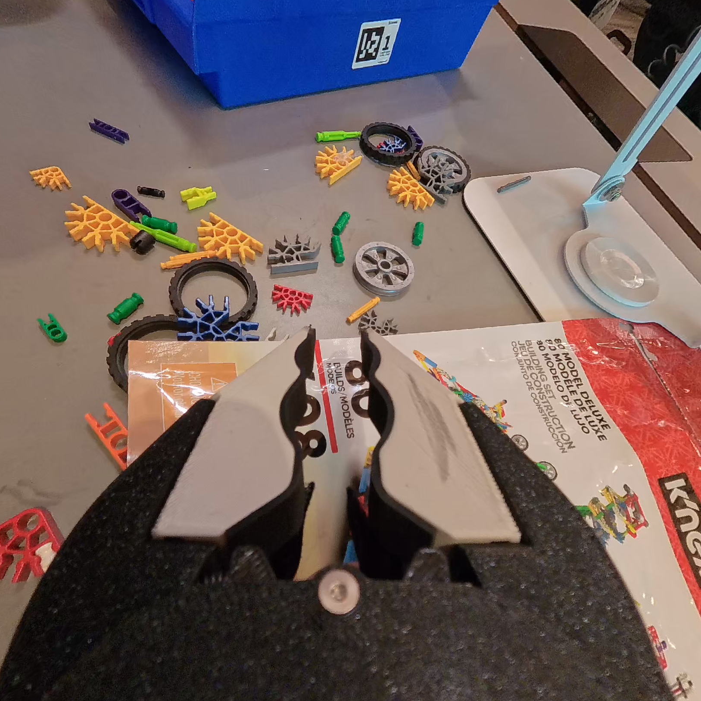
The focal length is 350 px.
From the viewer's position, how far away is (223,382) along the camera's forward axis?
6.13 inches

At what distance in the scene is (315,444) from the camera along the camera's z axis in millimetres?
160

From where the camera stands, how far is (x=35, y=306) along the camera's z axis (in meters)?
0.17

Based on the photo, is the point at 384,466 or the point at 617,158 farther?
the point at 617,158

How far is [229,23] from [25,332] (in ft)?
0.70

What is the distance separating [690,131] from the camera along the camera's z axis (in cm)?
44.3

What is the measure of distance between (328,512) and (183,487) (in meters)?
0.09

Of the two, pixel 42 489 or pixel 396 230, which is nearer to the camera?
pixel 42 489

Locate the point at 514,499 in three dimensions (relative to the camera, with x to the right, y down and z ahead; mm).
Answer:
(33, 30, 69)

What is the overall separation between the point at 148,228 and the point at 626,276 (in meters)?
0.32

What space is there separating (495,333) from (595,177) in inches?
9.16

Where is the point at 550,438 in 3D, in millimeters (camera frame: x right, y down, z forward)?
(108, 49, 189)

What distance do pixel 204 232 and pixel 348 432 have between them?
0.14 m

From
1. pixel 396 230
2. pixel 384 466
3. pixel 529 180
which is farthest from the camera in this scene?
pixel 529 180

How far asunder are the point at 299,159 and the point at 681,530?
1.051ft

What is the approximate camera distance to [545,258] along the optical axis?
265 mm

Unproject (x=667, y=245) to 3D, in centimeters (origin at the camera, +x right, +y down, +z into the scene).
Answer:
(27.5, -9.0, 31.6)

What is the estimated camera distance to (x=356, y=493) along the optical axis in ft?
0.50

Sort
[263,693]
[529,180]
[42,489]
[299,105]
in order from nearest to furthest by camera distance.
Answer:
[263,693], [42,489], [299,105], [529,180]

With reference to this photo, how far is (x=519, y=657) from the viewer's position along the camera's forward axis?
1.71 inches

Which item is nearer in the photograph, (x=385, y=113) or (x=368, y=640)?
(x=368, y=640)

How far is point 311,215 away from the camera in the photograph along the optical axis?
23.6 centimetres

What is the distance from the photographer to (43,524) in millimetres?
121
